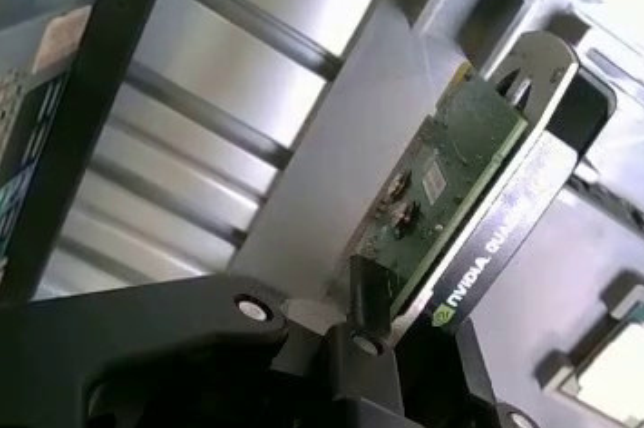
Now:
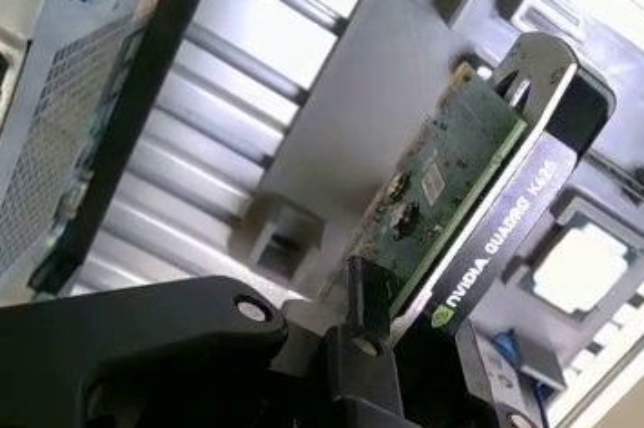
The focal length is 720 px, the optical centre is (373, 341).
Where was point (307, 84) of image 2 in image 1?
[288, 141]
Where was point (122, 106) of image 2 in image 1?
[43, 172]
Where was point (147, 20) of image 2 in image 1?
[68, 64]
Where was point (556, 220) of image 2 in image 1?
[609, 311]
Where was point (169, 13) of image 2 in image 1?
[98, 53]
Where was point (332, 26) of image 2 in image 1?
[321, 67]
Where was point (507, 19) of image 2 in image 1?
hidden
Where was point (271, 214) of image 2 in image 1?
hidden
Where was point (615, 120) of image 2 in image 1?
out of view
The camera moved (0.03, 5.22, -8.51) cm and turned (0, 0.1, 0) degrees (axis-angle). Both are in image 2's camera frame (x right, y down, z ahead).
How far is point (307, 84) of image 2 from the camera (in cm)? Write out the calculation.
In image 1: (288, 141)
Lens distortion: small
With the camera's turn undone = (288, 141) rotated by (0, -0.1, 0) degrees = (287, 141)
Parallax in y = 141 - 84 = 57 px
Pixels from centre = 141 - 341 = -200 px
Depth = (focal length × move down - pixels from centre × move ahead) / parallax = (720 × 5.22 - (-200) × (-8.51)) / 57 = (3758.4 - 1702) / 57 = 2056.4 / 57 = 36.1 cm
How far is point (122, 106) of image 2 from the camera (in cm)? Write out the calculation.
In image 1: (43, 172)
Lens distortion: small
With the camera's turn undone = (43, 172) rotated by (0, -0.1, 0) degrees = (41, 172)
Parallax in x = 41 - 122 = -81 px
Pixels from centre = 41 - 373 = -332 px
Depth = (focal length × move right - pixels from centre × move ahead) / parallax = (720 × 0.03 - (-332) × (-8.51)) / (-81) = (21.6 - 2825.32) / (-81) = -2803.72 / (-81) = 34.6 cm
